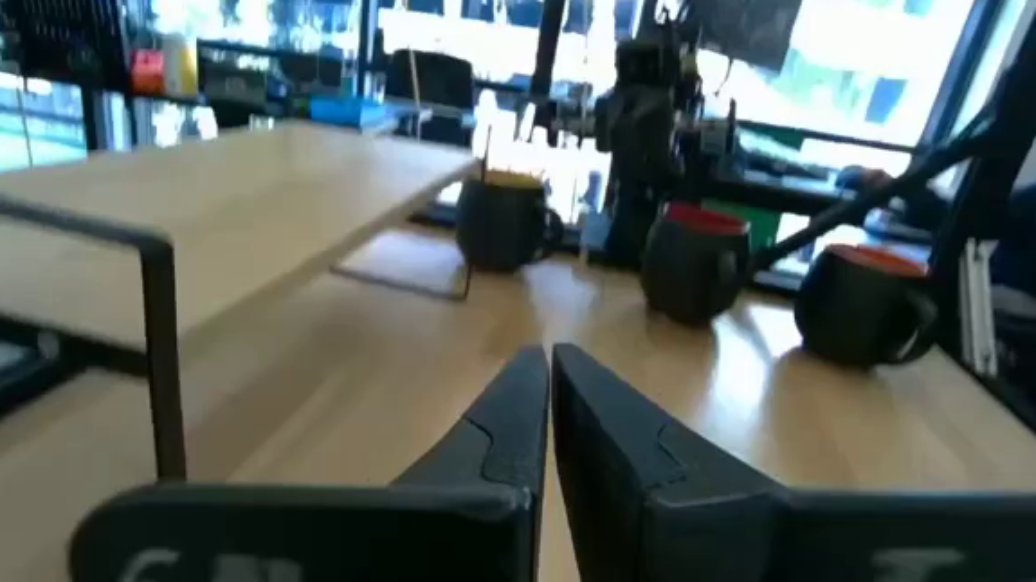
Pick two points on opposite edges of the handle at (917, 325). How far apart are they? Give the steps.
Physical span ≈ 6.2 cm
Endpoints: (907, 361), (926, 295)
Apparent span = √((926 − 907)² + (361 − 295)²) = 69 px
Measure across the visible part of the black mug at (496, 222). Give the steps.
Physical span ≈ 10.9 cm
Endpoints: (456, 240), (545, 201)
Apparent span = √((545 − 456)² + (240 − 201)²) = 97 px
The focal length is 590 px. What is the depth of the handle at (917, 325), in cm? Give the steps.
Depth = focal length × physical span / apparent span = 590 × 6.2 / 69 = 53.0 cm
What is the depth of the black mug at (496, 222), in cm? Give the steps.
Depth = focal length × physical span / apparent span = 590 × 10.9 / 97 = 66.3 cm
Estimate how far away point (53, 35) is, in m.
2.124
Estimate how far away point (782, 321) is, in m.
0.644
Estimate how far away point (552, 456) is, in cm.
34.7
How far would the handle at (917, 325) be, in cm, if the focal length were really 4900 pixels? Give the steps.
Depth = focal length × physical span / apparent span = 4900 × 6.2 / 69 = 440.3 cm
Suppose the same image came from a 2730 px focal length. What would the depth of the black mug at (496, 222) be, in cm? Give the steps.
Depth = focal length × physical span / apparent span = 2730 × 10.9 / 97 = 306.8 cm
